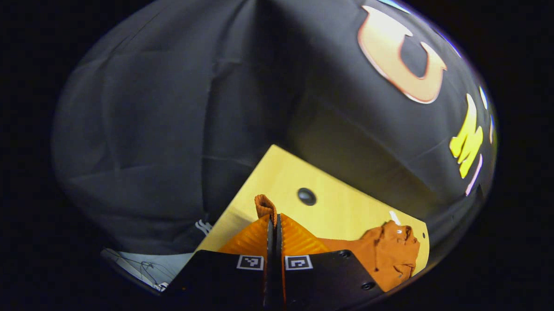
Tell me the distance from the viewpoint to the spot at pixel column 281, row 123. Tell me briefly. 38.7 cm.
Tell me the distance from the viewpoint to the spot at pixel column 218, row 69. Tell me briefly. Roughly 27.9 cm.
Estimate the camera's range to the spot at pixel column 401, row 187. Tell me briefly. 36.6 cm or so.
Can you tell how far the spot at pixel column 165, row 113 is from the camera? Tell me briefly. Roughly 26.5 cm from the viewpoint.
